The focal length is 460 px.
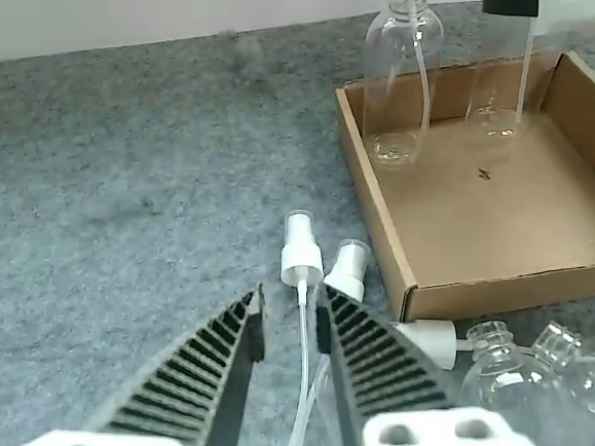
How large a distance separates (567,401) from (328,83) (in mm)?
263

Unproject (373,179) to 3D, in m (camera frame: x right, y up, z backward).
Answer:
(0.040, 0.023, -0.245)

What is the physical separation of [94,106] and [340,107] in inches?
8.14

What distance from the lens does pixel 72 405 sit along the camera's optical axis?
0.23 metres

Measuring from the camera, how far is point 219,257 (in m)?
0.27

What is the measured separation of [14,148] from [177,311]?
20.1 cm

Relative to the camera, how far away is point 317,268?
0.24 m

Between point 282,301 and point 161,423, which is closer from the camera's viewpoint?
point 161,423

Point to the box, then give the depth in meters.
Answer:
[370, 186], 0.243 meters

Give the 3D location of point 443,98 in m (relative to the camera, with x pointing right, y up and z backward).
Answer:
(0.097, 0.083, -0.313)

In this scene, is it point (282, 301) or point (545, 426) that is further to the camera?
point (282, 301)

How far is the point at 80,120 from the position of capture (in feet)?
1.18

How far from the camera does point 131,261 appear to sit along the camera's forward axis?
0.900 feet

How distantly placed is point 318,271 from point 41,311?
6.17 inches

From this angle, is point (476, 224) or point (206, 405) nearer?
point (206, 405)

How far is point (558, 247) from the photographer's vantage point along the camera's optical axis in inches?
10.18

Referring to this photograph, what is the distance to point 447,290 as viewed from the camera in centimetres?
20.7

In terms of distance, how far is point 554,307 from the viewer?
238mm

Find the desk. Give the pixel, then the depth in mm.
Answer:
(115, 190), 311 mm
